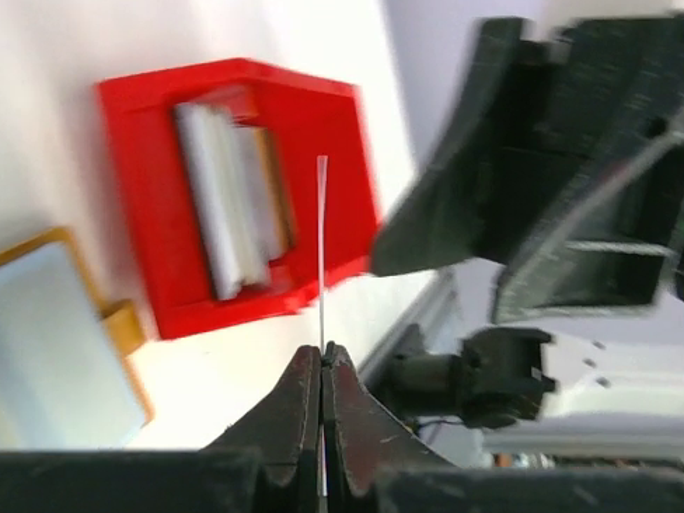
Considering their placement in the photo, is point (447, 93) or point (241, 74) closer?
point (241, 74)

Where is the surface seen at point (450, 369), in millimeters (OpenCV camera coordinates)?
(104, 108, 524)

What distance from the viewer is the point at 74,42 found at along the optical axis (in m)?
0.26

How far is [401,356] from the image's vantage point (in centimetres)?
56.7

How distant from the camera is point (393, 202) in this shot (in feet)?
2.16

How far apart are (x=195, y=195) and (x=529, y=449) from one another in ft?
2.31

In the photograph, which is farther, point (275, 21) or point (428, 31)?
point (428, 31)

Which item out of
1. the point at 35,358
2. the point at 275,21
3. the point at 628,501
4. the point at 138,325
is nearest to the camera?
the point at 628,501

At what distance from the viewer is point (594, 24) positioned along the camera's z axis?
0.701 ft

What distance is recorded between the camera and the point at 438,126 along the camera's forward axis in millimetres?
775

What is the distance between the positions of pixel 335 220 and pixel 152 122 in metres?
0.17

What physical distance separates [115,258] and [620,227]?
221 millimetres

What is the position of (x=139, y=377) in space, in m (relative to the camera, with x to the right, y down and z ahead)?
(-0.102, 0.061, 0.268)

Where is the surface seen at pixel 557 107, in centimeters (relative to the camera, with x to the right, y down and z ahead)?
(8.5, -5.9, 22.2)

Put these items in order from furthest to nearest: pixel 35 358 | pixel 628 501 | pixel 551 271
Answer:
pixel 35 358 → pixel 551 271 → pixel 628 501

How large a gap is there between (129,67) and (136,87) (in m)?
0.07

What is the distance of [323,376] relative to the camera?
116mm

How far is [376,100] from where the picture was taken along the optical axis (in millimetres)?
649

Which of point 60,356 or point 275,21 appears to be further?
point 275,21

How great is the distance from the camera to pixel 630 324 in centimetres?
71.0

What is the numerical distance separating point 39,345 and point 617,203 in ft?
0.72

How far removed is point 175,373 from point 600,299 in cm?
21.1

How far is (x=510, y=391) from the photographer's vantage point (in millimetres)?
471
